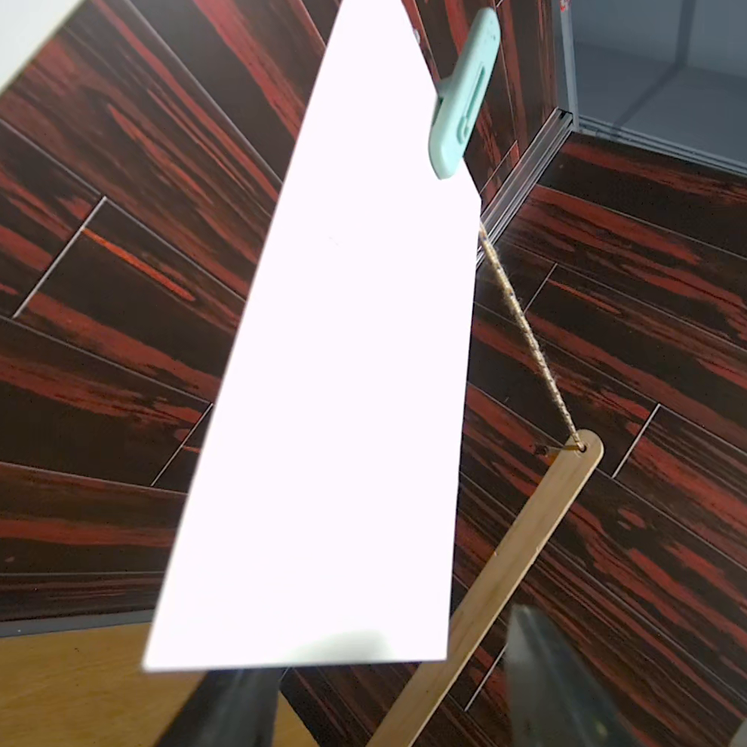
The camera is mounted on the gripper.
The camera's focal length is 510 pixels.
aligned with the teal clothespin at (459,90) within 0.05 m? Yes or no?
Answer:
no
Distance from the jaw tips to the teal clothespin at (459,90) along the approach axis?
Answer:
0.118 m along the approach axis.
